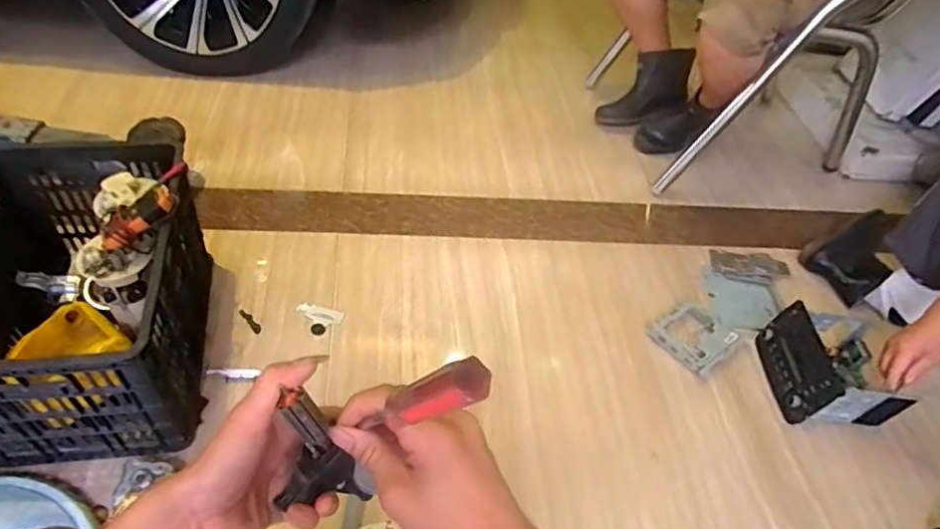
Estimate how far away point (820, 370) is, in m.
1.016
